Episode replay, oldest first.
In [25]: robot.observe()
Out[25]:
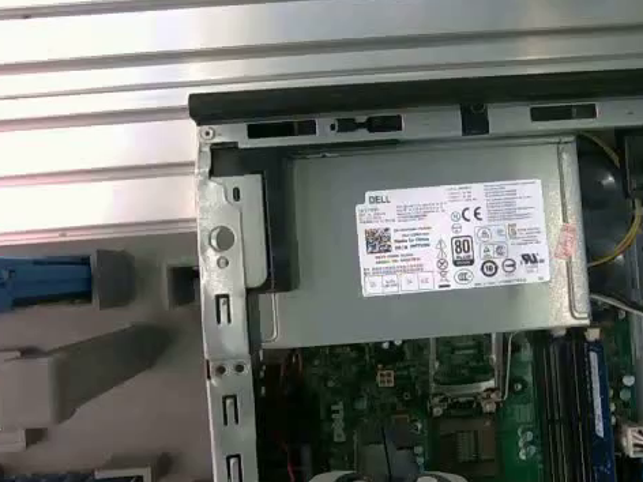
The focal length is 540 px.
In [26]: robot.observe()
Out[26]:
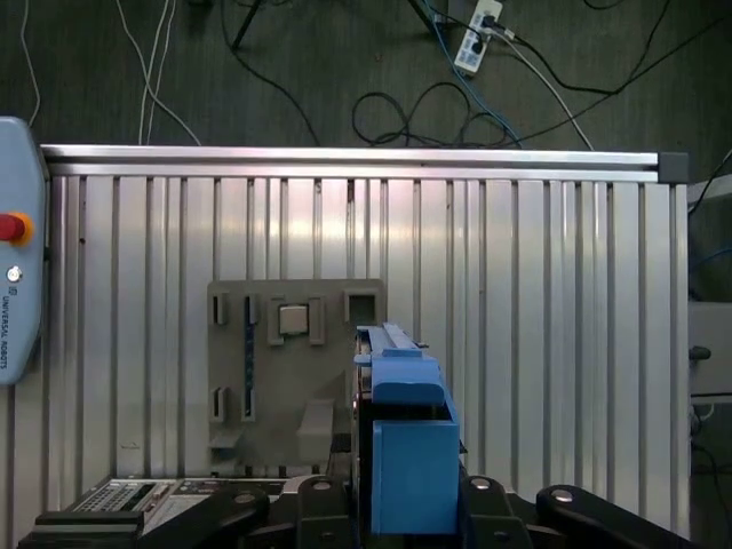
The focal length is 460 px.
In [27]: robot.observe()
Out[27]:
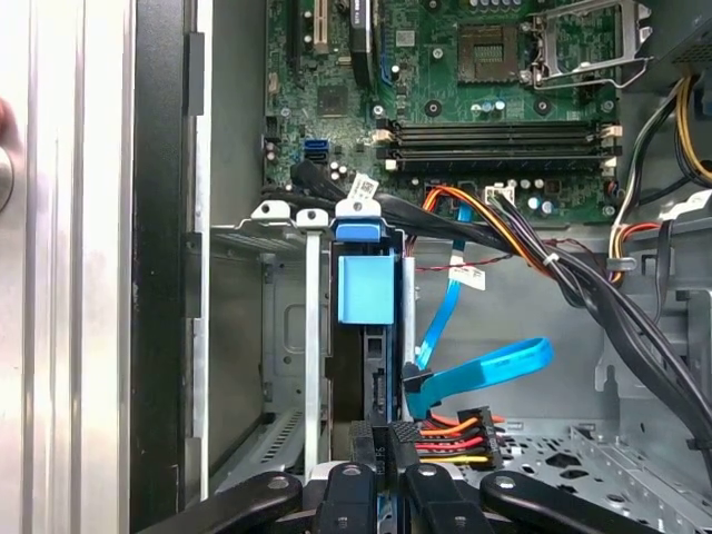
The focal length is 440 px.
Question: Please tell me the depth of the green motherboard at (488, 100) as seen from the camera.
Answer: Estimated at 30.6 centimetres.

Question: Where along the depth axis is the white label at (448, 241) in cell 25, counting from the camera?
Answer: Estimated at 21.8 centimetres.

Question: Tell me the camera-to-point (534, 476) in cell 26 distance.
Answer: Maybe 54.6 centimetres.

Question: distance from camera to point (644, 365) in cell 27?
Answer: The camera is 19.5 centimetres from point (644, 365) in cell 27.

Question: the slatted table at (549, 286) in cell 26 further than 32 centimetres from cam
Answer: Yes.

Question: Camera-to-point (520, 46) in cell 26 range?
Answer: Looks like 141.7 centimetres.

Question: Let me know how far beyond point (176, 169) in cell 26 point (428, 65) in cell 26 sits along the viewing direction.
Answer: 86.1 centimetres.

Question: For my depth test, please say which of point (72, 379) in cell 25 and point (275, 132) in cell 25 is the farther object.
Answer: It's point (72, 379) in cell 25.

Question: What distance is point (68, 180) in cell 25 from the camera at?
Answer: It's roughly 38.6 centimetres from the lens.

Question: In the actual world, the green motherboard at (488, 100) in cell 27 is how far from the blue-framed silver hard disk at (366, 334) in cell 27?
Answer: Straight line: 21.5 centimetres.

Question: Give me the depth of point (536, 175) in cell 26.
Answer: I'd estimate 55.3 centimetres.

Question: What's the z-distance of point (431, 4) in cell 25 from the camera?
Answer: It's roughly 38.3 centimetres from the lens.

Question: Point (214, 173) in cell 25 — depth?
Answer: Estimated at 21.1 centimetres.

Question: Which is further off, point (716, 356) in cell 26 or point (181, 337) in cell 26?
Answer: Point (716, 356) in cell 26 is farther.

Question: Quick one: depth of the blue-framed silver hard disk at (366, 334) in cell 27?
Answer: Estimated at 17.4 centimetres.

